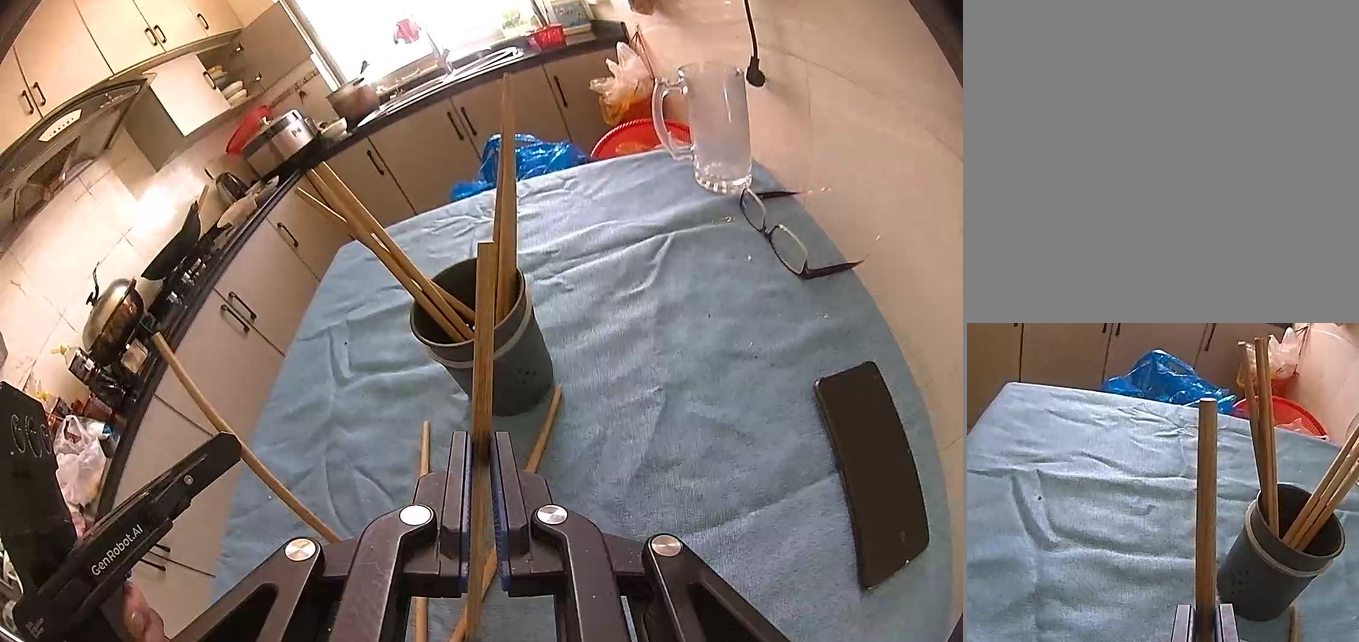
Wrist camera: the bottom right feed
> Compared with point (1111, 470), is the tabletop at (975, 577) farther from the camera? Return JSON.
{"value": false}
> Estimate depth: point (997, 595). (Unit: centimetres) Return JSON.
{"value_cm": 25.9}
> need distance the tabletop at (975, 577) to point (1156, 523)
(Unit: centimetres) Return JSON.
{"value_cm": 18.6}
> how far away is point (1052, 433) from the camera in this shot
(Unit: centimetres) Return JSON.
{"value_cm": 44.6}
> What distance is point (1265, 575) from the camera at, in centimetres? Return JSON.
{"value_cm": 25.9}
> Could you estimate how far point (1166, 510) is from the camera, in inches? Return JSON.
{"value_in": 15.0}
